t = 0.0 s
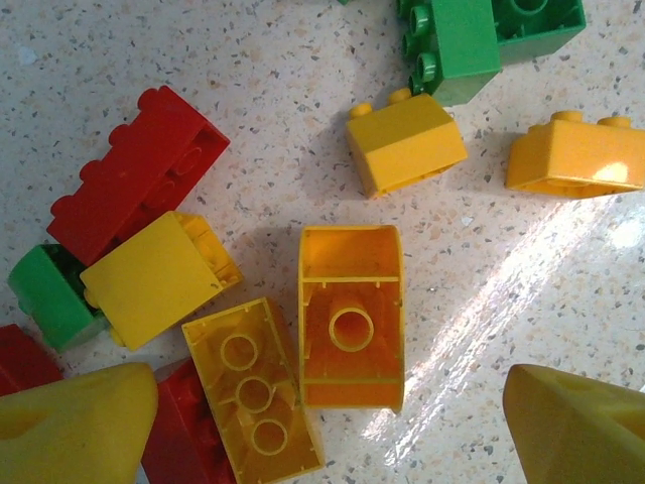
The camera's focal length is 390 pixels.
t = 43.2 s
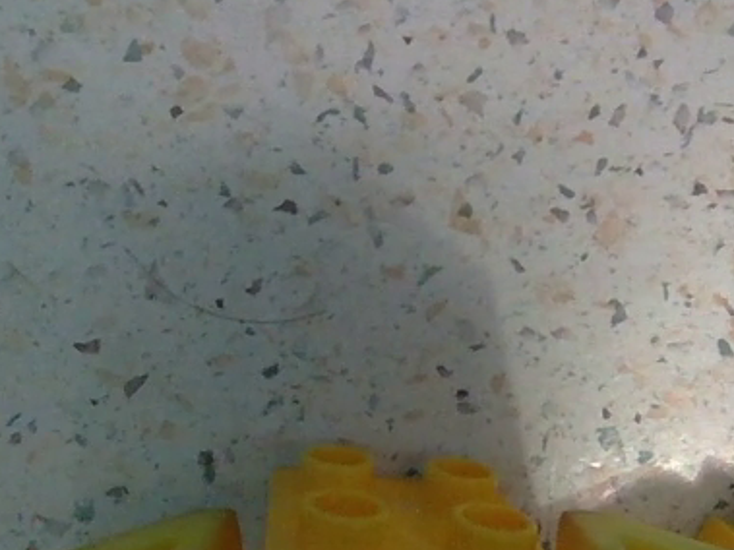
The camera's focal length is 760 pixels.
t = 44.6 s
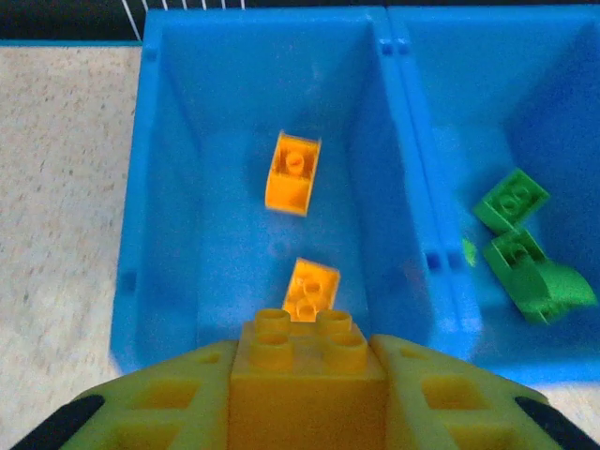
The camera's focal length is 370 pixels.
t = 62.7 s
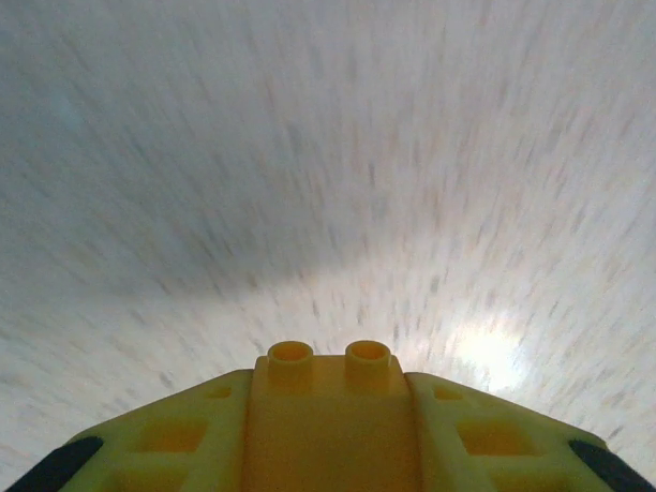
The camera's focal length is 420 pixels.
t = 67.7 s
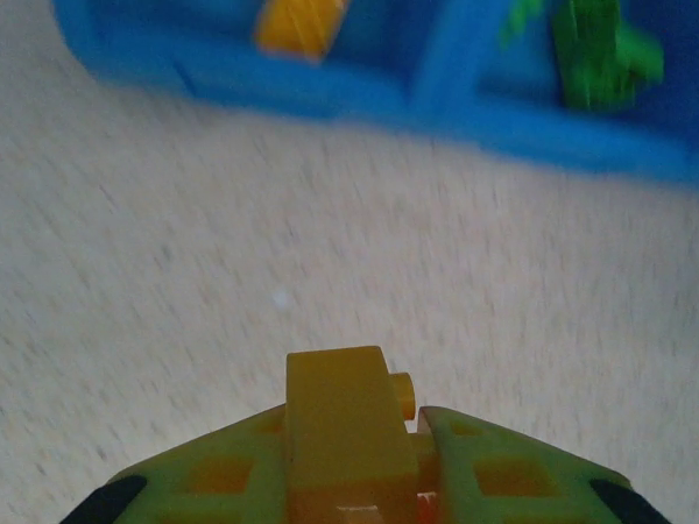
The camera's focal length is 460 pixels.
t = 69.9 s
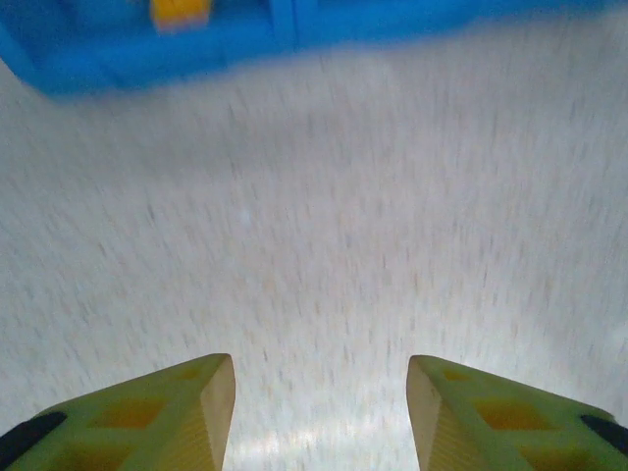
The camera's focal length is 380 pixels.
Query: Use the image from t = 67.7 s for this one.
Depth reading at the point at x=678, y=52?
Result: Approx. 22.5cm.
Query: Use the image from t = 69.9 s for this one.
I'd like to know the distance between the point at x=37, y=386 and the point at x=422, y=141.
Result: Approx. 30.9cm.
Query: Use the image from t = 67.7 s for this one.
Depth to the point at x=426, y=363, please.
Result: Approx. 25.8cm.
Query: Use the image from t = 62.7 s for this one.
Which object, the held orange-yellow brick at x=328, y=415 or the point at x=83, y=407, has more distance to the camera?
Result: The point at x=83, y=407.
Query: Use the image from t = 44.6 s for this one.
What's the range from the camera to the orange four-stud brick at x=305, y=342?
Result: Approx. 8.4cm.
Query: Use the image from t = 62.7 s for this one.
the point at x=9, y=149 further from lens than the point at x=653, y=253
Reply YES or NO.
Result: NO.
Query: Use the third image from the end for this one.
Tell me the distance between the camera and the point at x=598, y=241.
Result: Approx. 16.5cm.
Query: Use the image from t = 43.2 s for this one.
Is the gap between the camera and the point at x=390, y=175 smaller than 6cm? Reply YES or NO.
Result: NO.
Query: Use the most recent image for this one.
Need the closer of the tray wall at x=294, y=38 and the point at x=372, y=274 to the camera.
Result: The tray wall at x=294, y=38.
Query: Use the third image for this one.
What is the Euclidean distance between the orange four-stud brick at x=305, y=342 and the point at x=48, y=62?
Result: Approx. 40.0cm.
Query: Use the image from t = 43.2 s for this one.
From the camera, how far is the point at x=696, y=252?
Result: Approx. 10.3cm.
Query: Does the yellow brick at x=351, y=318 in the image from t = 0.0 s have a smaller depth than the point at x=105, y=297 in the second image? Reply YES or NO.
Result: NO.
